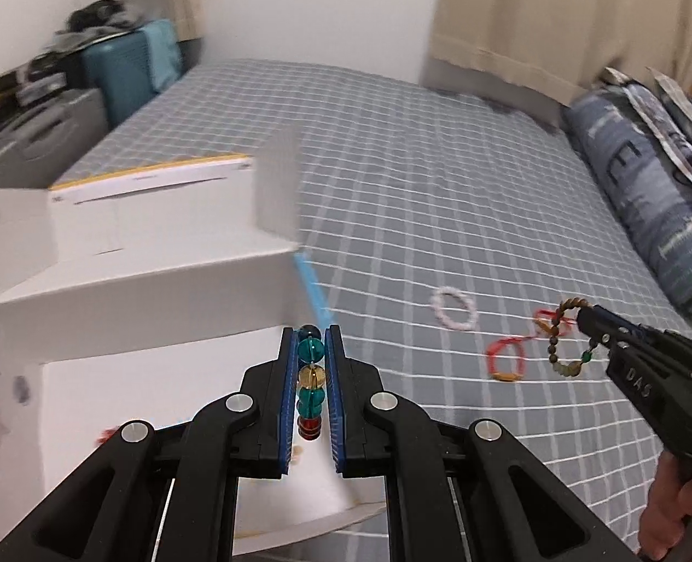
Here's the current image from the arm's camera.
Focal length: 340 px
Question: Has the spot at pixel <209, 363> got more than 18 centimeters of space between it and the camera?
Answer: Yep.

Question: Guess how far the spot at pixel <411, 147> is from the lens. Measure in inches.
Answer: 31.5 inches.

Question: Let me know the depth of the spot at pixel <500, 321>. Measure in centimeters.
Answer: 44.7 centimeters.

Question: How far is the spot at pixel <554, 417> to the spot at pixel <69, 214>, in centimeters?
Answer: 74.2 centimeters.

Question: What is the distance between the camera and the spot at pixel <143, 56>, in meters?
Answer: 0.715 meters.

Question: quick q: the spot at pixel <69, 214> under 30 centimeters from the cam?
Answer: Nope.

